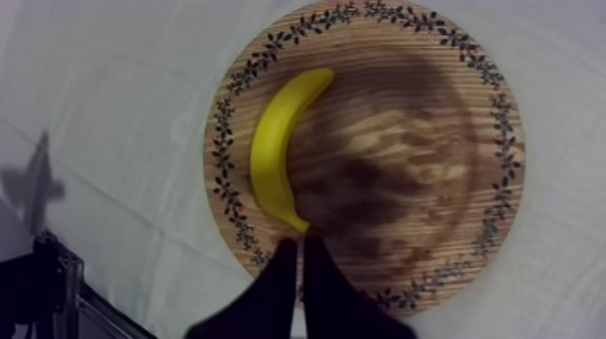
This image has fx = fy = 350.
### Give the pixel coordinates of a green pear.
no green pear in view

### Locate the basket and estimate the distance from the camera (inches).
not visible

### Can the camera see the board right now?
yep

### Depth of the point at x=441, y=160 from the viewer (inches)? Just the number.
11.9

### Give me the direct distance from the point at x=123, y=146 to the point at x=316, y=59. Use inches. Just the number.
9.7

